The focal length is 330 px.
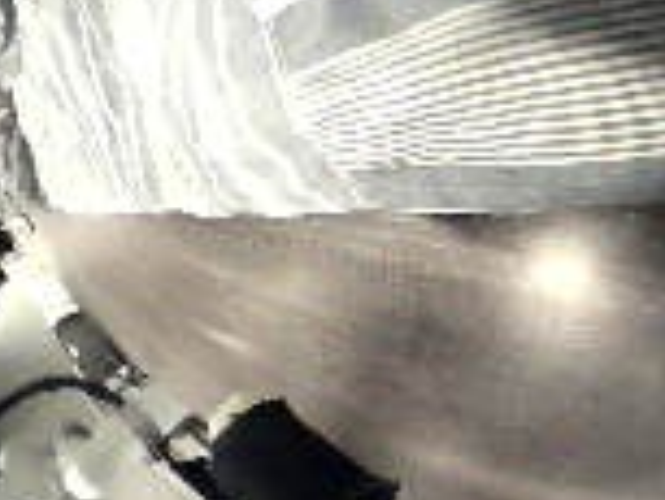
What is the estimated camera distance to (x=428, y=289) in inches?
4.62

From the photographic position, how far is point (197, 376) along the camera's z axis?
1.036ft

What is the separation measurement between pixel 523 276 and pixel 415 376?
7.2 centimetres

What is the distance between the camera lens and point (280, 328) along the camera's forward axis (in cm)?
18.1

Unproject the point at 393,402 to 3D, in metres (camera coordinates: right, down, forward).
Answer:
(0.032, 0.079, 0.164)

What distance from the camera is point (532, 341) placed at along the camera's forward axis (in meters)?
0.106

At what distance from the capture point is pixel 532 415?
4.83 inches

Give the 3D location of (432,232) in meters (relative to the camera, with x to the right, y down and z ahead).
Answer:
(0.032, -0.005, 0.105)

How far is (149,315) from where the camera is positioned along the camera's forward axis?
304 mm

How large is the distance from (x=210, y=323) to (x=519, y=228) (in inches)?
8.19

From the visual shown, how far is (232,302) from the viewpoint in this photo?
0.194m

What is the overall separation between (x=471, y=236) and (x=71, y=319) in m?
1.982

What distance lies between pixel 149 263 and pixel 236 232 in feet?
0.427

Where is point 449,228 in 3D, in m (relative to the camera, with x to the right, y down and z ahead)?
(0.037, -0.006, 0.101)

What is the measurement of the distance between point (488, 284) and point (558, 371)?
0.156 feet

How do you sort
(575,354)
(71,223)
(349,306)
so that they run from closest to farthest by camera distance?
1. (575,354)
2. (349,306)
3. (71,223)

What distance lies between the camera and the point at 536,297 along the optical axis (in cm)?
9.7

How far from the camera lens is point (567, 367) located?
10.4 cm

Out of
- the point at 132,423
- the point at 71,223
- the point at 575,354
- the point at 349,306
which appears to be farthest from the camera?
the point at 132,423

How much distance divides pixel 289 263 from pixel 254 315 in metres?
0.057

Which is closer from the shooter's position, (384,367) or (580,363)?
(580,363)

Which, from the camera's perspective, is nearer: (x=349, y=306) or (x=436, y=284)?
(x=436, y=284)
